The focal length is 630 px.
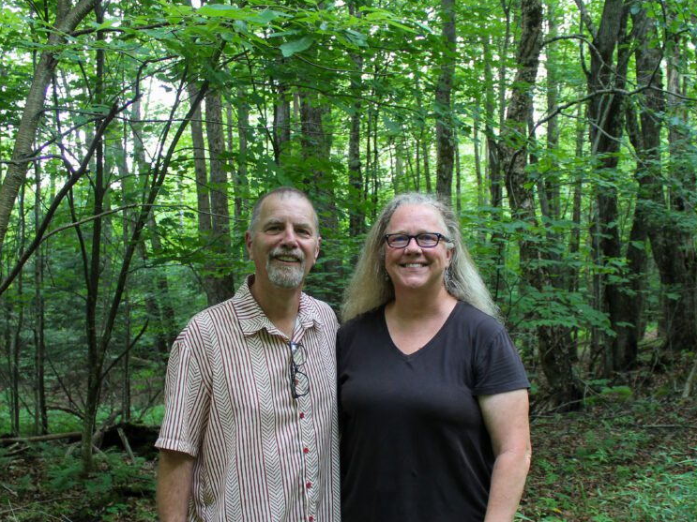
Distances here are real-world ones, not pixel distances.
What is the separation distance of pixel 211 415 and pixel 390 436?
1.96ft

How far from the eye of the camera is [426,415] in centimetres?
204

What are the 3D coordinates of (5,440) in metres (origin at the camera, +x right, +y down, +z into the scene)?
(-3.87, 2.03, 7.19)

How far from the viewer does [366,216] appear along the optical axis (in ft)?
20.5

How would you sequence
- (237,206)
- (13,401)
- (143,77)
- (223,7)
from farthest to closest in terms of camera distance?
(13,401), (237,206), (143,77), (223,7)

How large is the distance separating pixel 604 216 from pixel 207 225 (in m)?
6.78

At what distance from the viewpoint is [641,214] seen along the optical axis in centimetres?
1020

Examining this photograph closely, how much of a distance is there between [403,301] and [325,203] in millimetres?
3356

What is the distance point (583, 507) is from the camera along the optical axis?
554 centimetres

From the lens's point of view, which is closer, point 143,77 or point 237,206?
point 143,77

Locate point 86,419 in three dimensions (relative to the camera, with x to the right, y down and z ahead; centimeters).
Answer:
(-232, 140, 563)

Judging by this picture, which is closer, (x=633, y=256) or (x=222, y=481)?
(x=222, y=481)

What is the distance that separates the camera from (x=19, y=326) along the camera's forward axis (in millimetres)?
7428

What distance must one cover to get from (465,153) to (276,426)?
81.4 ft

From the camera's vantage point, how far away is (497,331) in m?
2.15

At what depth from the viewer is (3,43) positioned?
4.87 meters

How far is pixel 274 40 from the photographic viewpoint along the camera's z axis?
3.81 m

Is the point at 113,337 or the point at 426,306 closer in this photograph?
the point at 426,306

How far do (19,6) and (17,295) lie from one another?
309cm

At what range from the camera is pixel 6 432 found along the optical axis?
8877 millimetres

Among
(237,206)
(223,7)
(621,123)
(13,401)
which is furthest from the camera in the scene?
(621,123)

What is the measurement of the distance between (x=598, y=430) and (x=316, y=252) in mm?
6848

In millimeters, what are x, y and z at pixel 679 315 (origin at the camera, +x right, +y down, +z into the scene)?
(6271, 1030, 11823)
